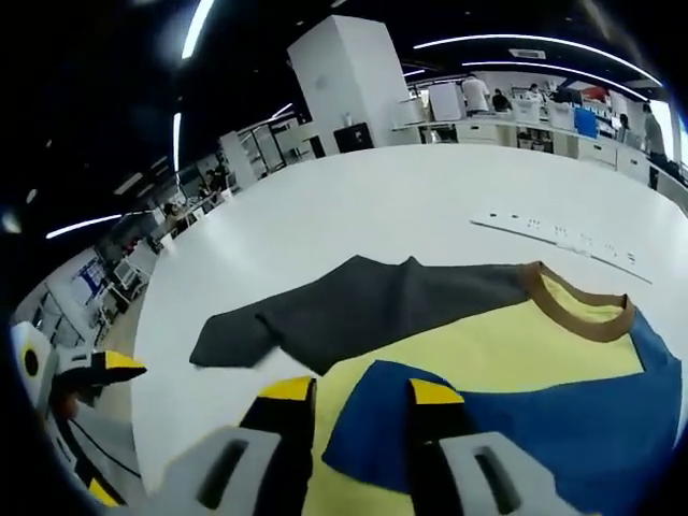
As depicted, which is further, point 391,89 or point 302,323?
point 391,89

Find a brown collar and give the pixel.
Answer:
(581, 306)

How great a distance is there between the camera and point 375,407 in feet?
0.415

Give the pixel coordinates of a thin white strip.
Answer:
(559, 231)

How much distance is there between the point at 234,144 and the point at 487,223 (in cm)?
630.3

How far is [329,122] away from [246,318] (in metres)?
2.989

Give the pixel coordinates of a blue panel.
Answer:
(559, 419)

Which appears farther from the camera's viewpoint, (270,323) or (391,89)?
(391,89)

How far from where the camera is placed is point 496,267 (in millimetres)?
199

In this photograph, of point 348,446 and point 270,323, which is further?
point 270,323

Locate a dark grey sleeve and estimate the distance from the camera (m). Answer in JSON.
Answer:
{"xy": [355, 306], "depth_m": 0.215}

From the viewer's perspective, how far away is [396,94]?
7.157ft

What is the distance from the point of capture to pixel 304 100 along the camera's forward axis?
238.2 centimetres

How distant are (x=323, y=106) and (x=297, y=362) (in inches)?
122.97

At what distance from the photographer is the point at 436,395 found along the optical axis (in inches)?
3.49

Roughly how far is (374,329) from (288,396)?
114 millimetres

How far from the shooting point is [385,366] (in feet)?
0.504

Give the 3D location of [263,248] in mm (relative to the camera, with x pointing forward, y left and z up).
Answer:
(408, 178, 52)

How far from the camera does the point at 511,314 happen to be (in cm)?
15.4

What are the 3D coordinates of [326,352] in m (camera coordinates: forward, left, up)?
(0.183, 0.026, -0.064)

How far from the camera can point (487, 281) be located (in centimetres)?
18.9
